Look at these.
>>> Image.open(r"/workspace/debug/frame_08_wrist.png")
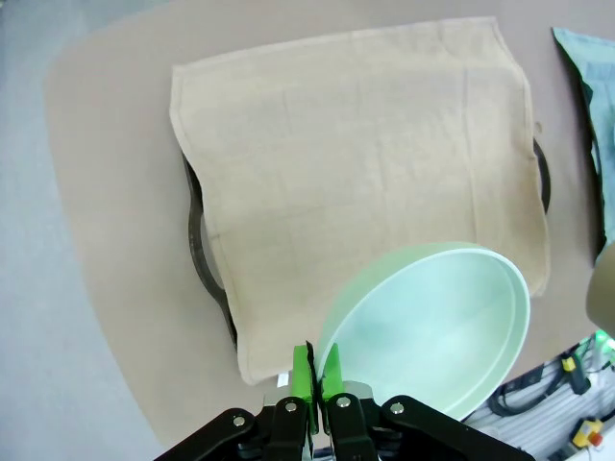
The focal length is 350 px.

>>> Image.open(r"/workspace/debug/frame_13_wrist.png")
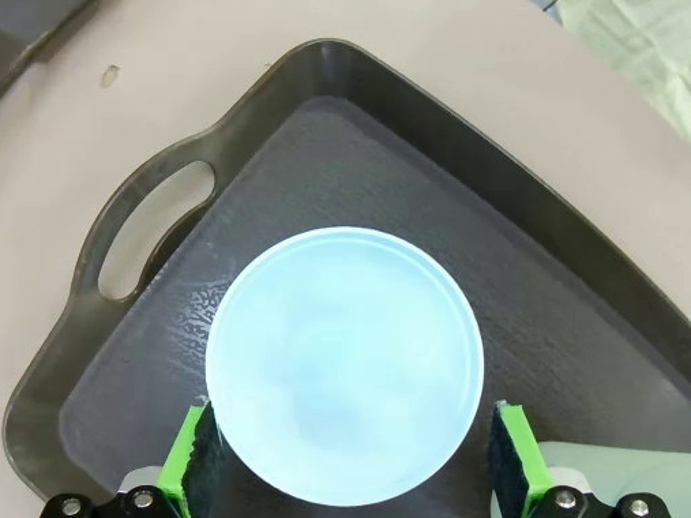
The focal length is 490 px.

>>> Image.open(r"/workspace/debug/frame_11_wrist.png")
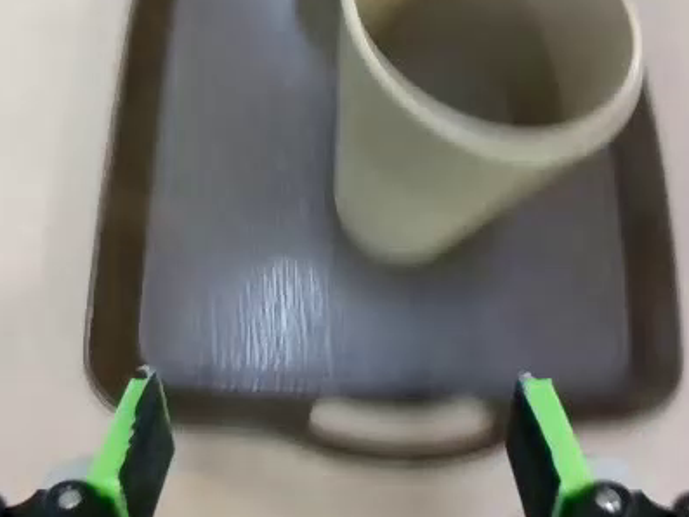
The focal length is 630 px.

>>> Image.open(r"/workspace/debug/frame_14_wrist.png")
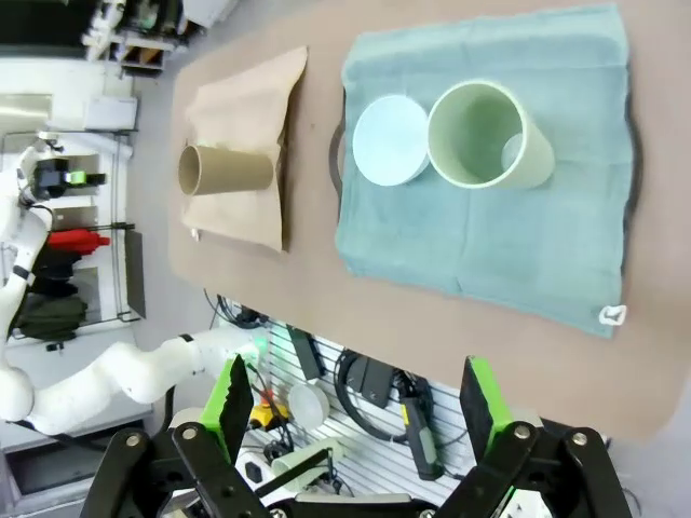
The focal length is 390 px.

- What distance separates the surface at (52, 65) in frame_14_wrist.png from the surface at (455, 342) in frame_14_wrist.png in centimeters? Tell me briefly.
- 412.2cm or so.
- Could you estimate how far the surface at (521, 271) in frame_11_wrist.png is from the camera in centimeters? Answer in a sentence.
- The depth is 30.6cm.
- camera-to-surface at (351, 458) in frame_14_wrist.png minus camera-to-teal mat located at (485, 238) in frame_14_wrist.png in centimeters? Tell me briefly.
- Roughly 42.2cm farther from the camera.
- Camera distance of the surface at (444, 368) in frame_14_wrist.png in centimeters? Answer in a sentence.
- I'd estimate 51.2cm.
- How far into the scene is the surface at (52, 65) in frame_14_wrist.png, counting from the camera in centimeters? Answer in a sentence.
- It's 256.8cm away.
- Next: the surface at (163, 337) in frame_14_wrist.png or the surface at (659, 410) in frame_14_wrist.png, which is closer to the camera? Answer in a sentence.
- The surface at (659, 410) in frame_14_wrist.png is closer.
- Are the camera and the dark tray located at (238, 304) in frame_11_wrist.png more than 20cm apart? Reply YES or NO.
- YES
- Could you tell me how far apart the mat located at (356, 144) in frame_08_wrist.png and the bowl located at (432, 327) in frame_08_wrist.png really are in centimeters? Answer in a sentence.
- The distance is about 22.9cm.
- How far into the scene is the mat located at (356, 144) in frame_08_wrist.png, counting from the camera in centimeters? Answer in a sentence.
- The mat located at (356, 144) in frame_08_wrist.png sits about 35.4cm away.
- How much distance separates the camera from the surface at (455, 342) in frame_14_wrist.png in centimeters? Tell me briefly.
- Approximately 49.6cm.
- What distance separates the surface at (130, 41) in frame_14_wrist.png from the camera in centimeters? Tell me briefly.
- Somewhere near 228.5cm.
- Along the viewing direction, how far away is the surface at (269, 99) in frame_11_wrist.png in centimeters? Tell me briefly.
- 31.6cm from the camera.
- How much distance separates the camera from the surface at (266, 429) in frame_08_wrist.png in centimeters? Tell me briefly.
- 10.3cm.
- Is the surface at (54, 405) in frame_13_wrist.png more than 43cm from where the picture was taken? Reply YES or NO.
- NO
